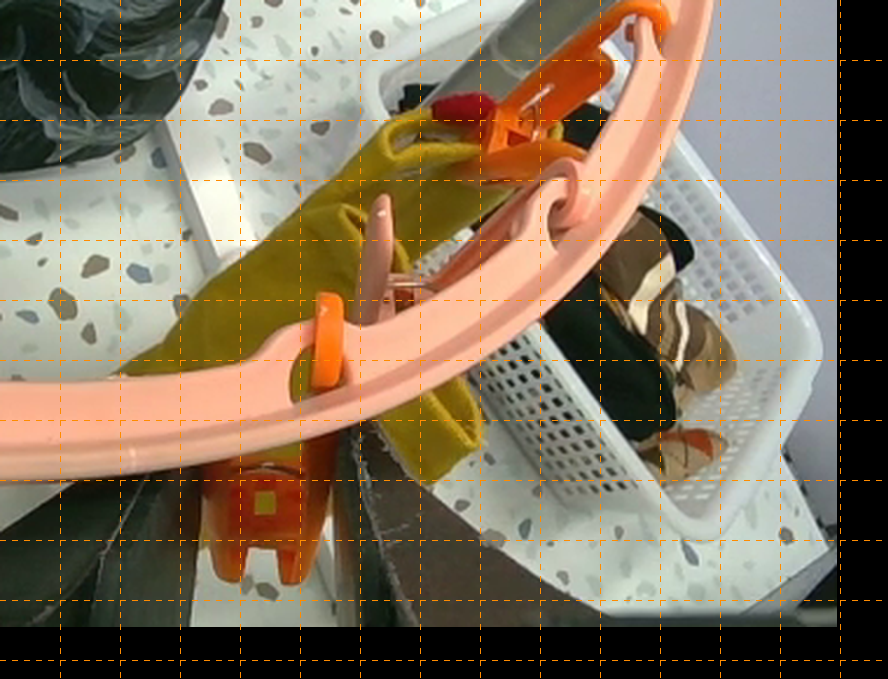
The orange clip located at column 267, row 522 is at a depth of thirteen centimetres.
